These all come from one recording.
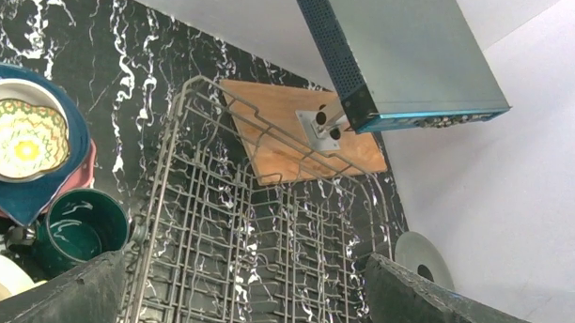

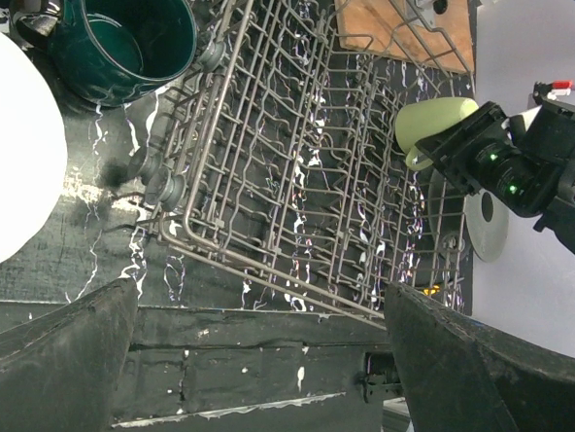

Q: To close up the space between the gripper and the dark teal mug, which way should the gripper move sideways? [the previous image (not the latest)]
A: left
